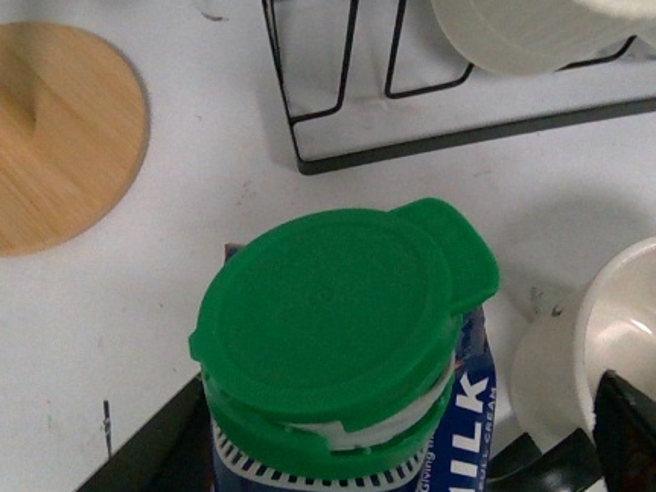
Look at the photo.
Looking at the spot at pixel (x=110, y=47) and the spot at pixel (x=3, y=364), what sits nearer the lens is the spot at pixel (x=3, y=364).
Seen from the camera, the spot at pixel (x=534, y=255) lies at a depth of 11.4 inches.
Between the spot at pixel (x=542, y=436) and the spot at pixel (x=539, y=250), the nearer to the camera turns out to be the spot at pixel (x=542, y=436).
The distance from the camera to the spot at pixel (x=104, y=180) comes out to 11.2 inches.
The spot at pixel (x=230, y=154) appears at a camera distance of 11.9 inches.
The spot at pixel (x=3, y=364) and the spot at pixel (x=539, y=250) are 9.8 inches apart.
